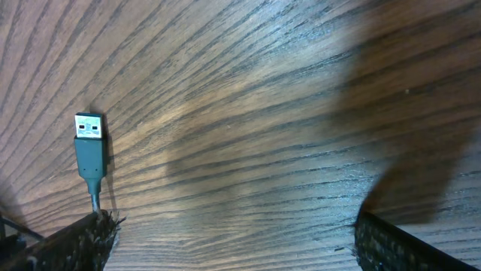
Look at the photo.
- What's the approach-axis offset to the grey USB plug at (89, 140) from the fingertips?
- 4.7 centimetres.
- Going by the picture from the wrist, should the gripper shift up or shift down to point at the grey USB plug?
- Up.
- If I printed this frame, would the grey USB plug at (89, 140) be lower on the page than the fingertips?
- No.
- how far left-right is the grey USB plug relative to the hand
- Left 8.2 centimetres.
